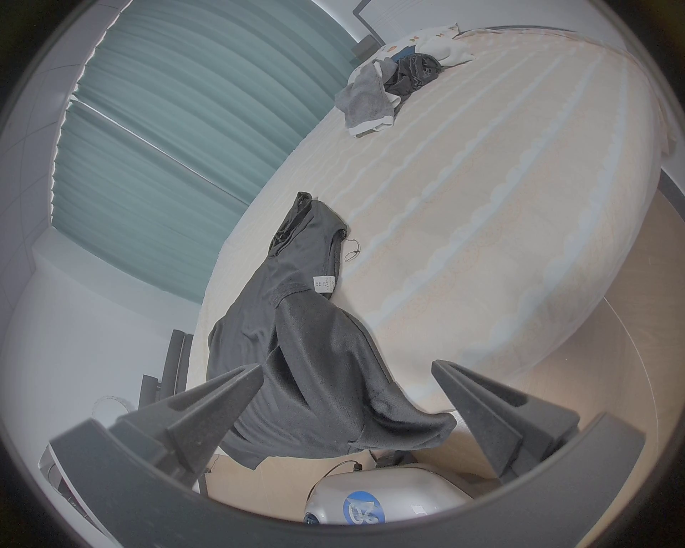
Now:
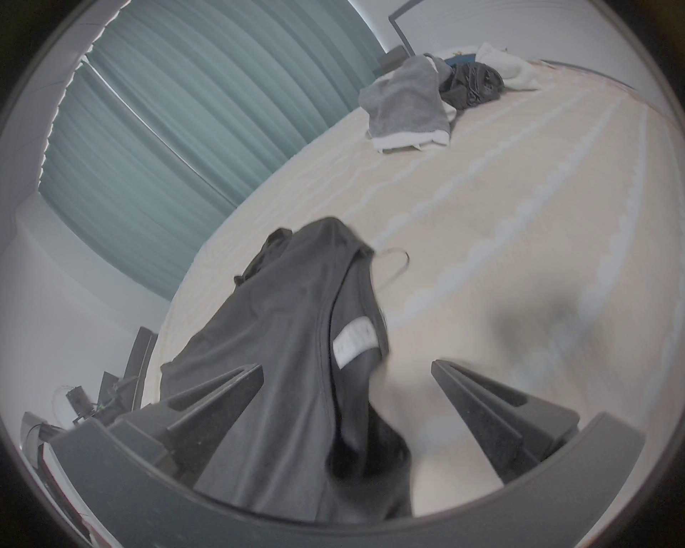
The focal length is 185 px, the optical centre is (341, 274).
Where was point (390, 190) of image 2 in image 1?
[359, 158]
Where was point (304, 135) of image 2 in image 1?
[299, 130]
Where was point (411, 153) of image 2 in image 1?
[372, 133]
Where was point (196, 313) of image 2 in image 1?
[238, 277]
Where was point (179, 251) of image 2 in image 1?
[201, 254]
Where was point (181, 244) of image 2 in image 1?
[202, 247]
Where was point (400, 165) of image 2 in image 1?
[365, 143]
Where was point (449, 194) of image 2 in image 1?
[386, 152]
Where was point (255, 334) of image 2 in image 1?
[291, 251]
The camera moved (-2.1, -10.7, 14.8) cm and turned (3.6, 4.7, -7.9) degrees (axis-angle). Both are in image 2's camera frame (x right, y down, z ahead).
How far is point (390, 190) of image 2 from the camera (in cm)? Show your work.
Same point in image 1: (359, 158)
Lens distortion: too large to triangulate
Estimated depth ~ 20.6 cm
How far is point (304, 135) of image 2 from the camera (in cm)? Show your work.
Same point in image 1: (299, 130)
Lens distortion: too large to triangulate
Estimated depth ~ 117.5 cm
